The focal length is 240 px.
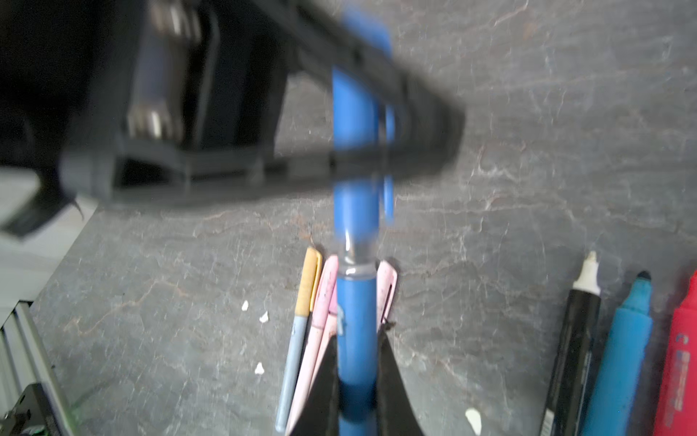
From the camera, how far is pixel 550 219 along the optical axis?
0.597ft

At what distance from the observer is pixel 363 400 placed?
7.4 centimetres

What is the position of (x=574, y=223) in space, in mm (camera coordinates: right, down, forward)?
(154, 10, 175)

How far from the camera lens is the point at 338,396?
75mm

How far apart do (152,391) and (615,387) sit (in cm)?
39.1

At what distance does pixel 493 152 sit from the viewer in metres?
0.217

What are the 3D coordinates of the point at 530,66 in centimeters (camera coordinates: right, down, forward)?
(16.4, -12.7, 23.4)

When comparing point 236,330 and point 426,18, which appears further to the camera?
point 426,18

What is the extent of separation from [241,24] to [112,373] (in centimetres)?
41.9

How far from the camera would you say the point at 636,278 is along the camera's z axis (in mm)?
152

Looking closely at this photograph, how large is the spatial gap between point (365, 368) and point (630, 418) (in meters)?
0.169

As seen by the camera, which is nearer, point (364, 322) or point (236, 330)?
point (364, 322)

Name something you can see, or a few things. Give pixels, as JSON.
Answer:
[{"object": "barrel", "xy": [356, 340]}]

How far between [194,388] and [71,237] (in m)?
0.448

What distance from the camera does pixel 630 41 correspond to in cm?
20.7

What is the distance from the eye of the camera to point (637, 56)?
0.659 ft

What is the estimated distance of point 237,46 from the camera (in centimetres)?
6.4

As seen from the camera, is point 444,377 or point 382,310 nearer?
point 444,377
